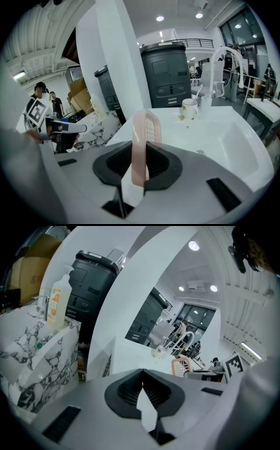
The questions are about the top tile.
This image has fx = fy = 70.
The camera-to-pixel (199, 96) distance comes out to 78 centimeters.
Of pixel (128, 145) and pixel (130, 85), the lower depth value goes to pixel (128, 145).
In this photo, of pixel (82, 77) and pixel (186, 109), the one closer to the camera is pixel (186, 109).
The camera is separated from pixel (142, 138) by 10 centimeters.
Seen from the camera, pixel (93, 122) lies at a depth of 64 centimeters.
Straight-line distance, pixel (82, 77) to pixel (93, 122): 92 centimeters.
